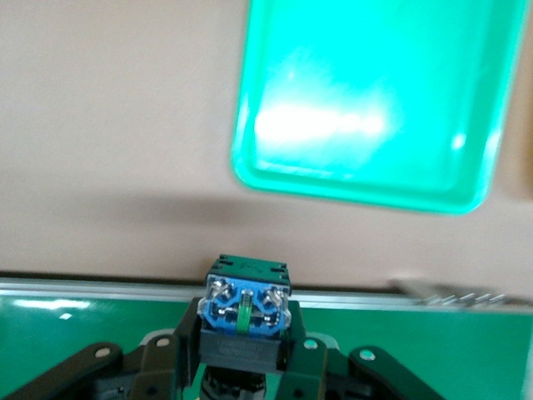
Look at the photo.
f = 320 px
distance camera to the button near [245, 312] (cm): 12.6
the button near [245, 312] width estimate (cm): 3.3
